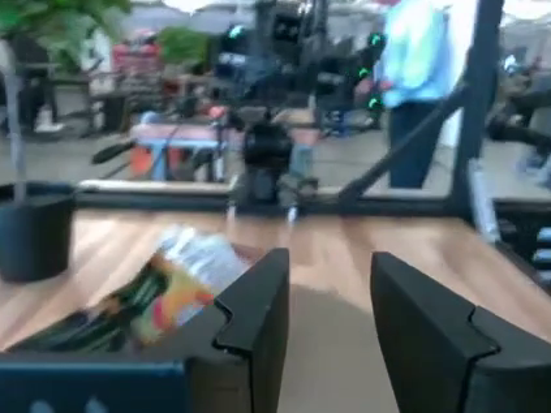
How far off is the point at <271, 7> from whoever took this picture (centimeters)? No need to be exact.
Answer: The point at <271, 7> sits 57 cm from the camera.
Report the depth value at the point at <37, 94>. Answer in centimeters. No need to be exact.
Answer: Seen from the camera, the point at <37, 94> lies at a depth of 444 cm.
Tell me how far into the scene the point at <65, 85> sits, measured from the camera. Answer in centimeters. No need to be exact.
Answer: The point at <65, 85> appears at a camera distance of 439 cm.
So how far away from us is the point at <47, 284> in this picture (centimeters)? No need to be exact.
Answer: Looking through the camera, the point at <47, 284> is about 52 cm away.
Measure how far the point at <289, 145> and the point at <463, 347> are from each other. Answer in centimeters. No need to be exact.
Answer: The distance separating the point at <289, 145> and the point at <463, 347> is roughly 69 cm.
